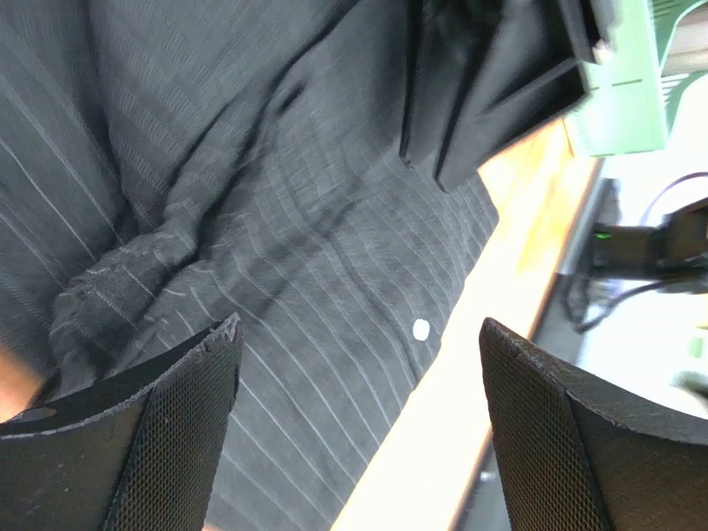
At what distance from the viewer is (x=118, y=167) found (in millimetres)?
178

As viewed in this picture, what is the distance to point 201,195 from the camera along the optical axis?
202 millimetres

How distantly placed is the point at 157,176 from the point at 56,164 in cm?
3.3

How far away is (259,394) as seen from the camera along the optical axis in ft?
0.721

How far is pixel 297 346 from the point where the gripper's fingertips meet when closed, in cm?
8.8

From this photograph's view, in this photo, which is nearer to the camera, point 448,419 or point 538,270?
point 448,419

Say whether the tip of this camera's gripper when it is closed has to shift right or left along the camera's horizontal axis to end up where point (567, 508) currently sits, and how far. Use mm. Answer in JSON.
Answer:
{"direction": "right", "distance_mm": 36}

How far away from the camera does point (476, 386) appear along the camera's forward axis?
1.259 feet

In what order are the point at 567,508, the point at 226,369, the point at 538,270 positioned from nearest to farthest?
the point at 567,508 < the point at 226,369 < the point at 538,270

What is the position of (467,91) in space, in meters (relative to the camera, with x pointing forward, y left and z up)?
(0.213, -0.051, 0.078)

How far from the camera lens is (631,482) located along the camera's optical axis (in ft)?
0.208

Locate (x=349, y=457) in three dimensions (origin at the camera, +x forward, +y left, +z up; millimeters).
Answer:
(263, 3, -106)

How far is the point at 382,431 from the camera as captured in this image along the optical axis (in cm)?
27.7

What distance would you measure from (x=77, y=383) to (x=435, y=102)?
208mm

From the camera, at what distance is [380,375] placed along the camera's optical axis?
0.880 ft

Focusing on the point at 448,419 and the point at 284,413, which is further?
the point at 448,419

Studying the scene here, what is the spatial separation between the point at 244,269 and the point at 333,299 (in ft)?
0.173

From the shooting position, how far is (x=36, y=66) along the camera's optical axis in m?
0.155

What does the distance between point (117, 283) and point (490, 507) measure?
36.6 centimetres

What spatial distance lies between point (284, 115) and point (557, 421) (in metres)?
0.184

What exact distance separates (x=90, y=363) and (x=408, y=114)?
18.7 cm

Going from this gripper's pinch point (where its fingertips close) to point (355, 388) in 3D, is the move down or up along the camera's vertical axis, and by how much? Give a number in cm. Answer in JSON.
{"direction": "down", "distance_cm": 4.6}

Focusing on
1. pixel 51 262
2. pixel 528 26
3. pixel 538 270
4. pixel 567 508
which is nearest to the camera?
pixel 567 508

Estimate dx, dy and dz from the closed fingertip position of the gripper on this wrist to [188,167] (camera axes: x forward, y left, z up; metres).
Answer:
(0.044, 0.068, 0.060)

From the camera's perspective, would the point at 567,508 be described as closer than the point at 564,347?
Yes

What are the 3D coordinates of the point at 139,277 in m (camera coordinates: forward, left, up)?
(0.185, 0.083, -0.005)

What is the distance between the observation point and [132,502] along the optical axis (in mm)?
79
